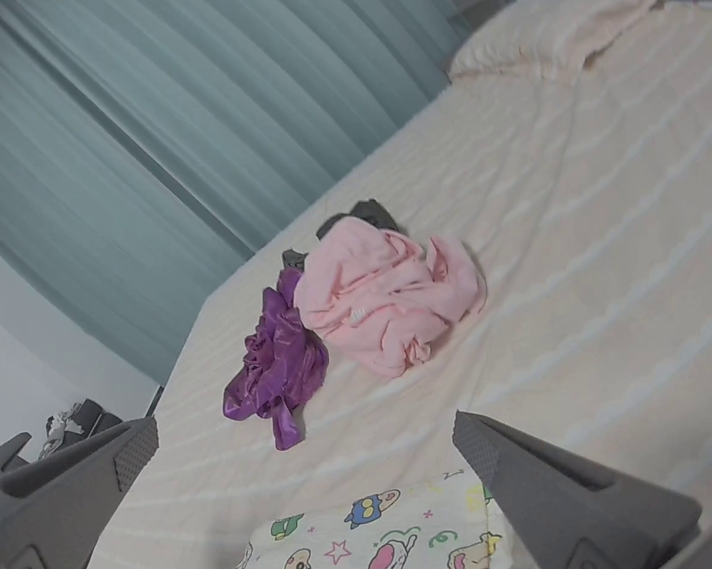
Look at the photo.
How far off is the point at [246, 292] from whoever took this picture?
1.095 meters

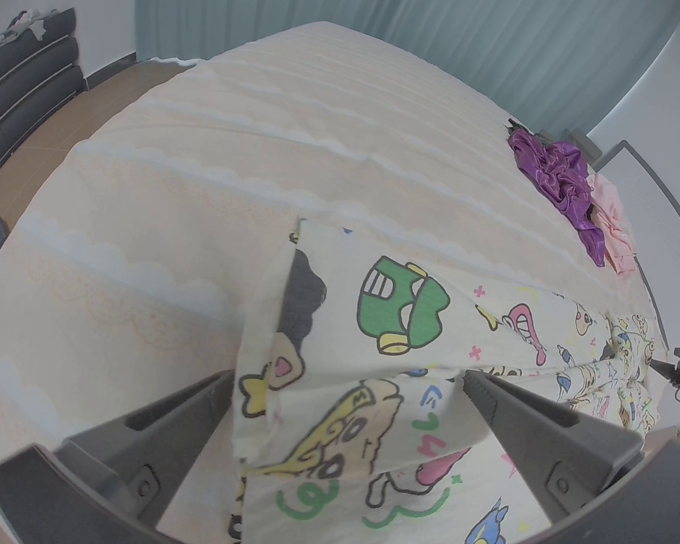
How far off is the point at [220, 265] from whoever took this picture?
0.102 meters

